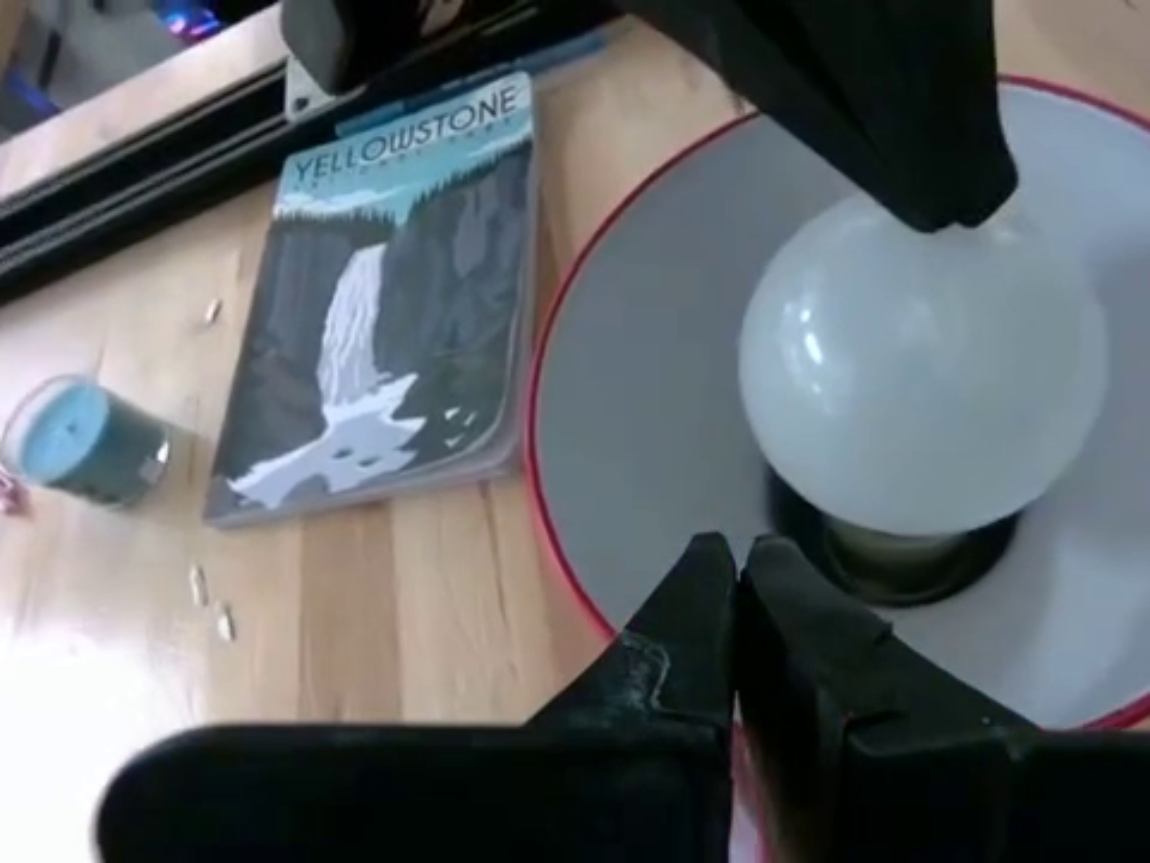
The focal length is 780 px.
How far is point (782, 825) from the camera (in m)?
0.077
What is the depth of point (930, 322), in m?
0.116
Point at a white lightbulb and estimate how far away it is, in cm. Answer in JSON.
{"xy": [925, 360], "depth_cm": 11.6}
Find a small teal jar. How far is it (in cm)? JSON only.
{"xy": [77, 444], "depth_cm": 33.1}
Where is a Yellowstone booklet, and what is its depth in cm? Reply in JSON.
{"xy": [384, 286], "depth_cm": 35.4}
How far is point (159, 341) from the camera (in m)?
0.401
